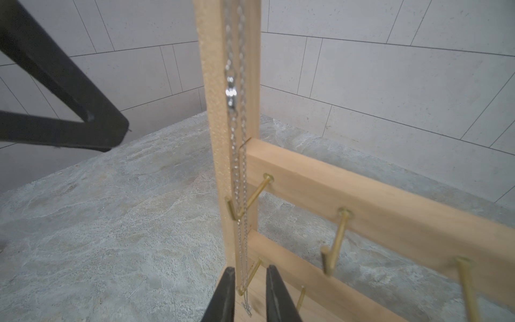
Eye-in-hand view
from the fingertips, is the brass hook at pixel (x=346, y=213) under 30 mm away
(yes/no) No
